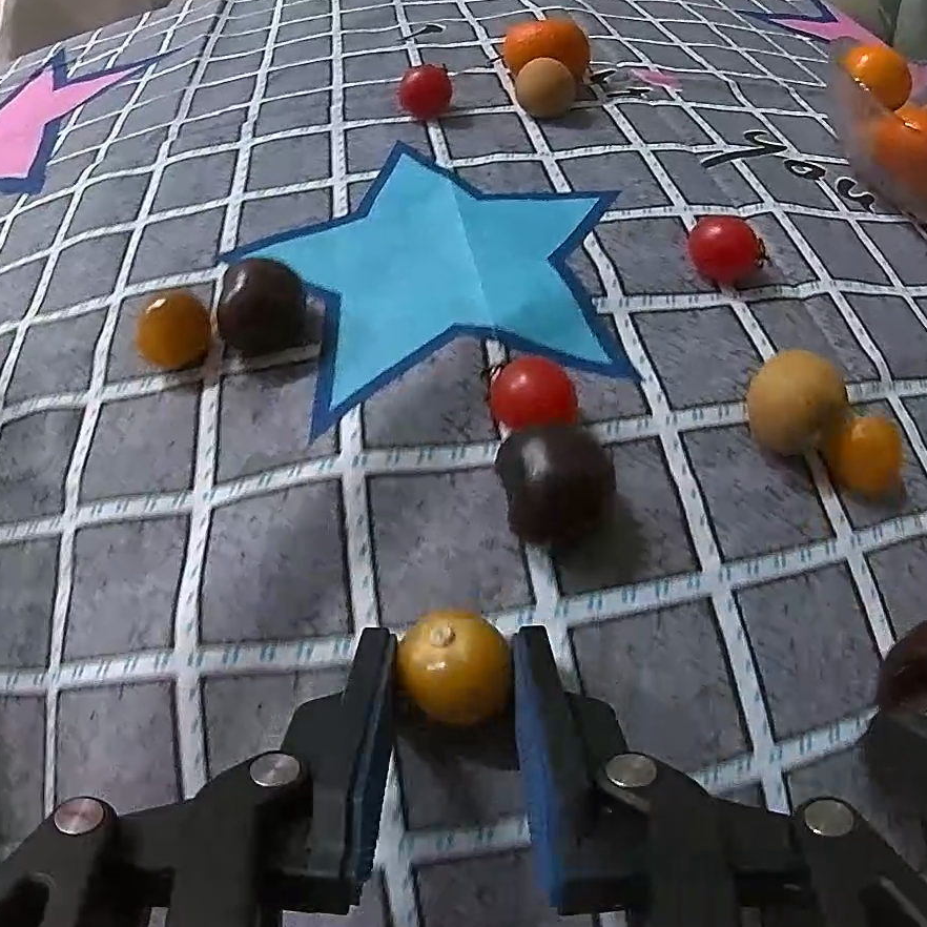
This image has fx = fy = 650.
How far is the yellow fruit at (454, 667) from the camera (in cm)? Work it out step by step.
Real span ≈ 2.1 cm
Endpoints: (454, 611), (454, 725)
Span in pixels = 725 − 611 = 114 px
Distance = focal length × real span / span in pixels = 650 × 2.1 / 114 = 12.0 cm
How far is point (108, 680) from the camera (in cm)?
12.7
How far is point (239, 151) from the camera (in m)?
0.235
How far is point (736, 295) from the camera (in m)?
0.183
